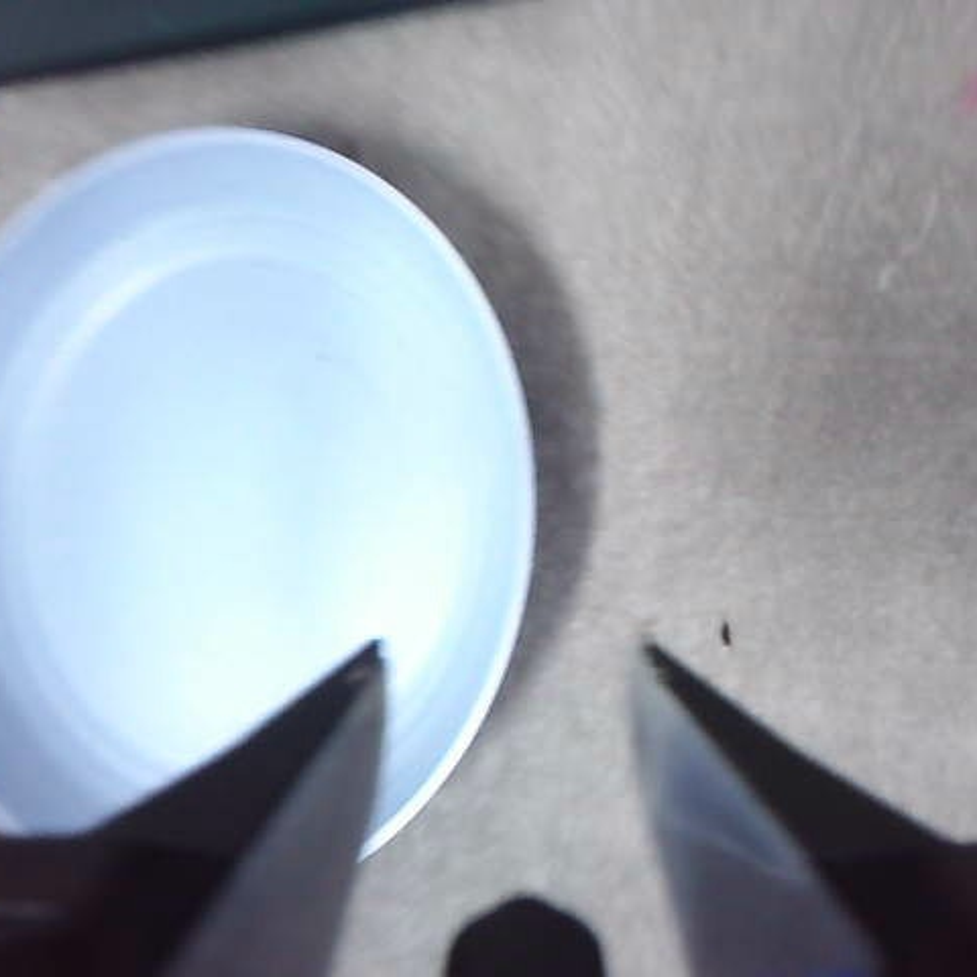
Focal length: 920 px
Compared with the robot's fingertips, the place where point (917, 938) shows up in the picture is lower.
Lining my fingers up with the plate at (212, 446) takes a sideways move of 0.087 metres to the left.
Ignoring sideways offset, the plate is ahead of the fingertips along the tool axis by 0.147 metres.
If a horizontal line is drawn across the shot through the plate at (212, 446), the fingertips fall below it.
